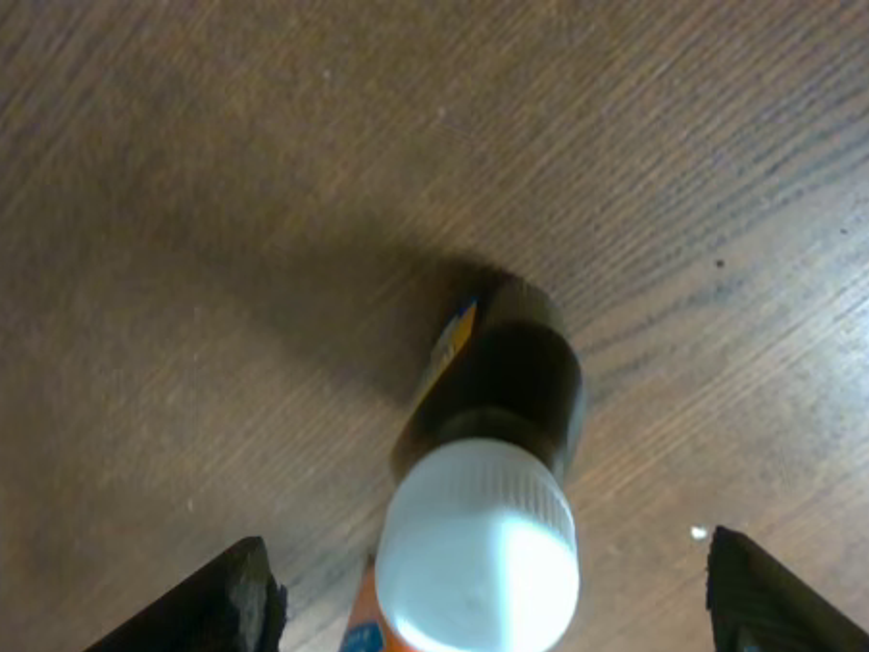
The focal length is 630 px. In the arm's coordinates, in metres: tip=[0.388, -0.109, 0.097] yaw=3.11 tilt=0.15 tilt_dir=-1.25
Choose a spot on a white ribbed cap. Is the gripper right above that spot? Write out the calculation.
White ribbed cap: at (477, 554)
Where the gripper would land: (464, 573)
Error right in the image ≈ 0.003 m
Error up in the image ≈ 0.009 m
Image right, in the arm's axes = (cos(yaw), sin(yaw)) = (cos(3.11), sin(3.11)) = (-1.000, 0.032)
Image up, in the arm's axes = (-sin(yaw), cos(yaw)) = (-0.032, -1.000)
Move = error right × image right + error up × image up = 0.003 × (-1.000, 0.032) + 0.009 × (-0.032, -1.000) = (-0.003, -0.009) m
Goal = tip + move = (0.388, -0.109) + (-0.003, -0.009) = (0.385, -0.118) m
Length of the move = √((-0.003)² + (-0.009)²) = 0.009 m
Lined up (within 0.02 m)? 0.009 < 0.02, so yes
